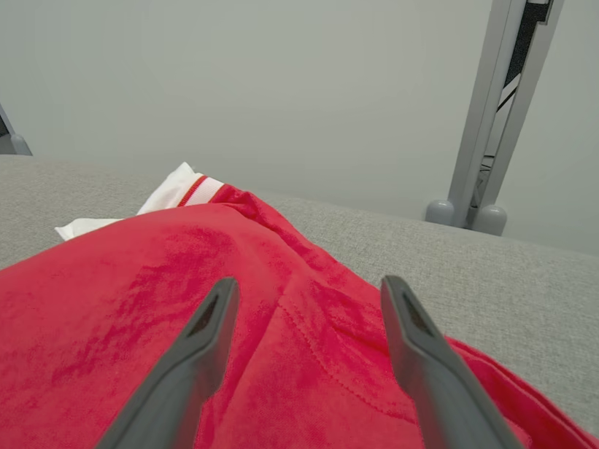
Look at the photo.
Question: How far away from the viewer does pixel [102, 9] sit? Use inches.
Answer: 23.1 in

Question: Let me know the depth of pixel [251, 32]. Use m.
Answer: 0.516 m

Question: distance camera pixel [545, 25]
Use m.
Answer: 0.397 m

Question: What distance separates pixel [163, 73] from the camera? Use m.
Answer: 0.604 m

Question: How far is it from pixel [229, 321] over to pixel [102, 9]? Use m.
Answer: 0.678 m

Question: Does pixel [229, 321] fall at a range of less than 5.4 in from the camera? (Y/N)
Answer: Y

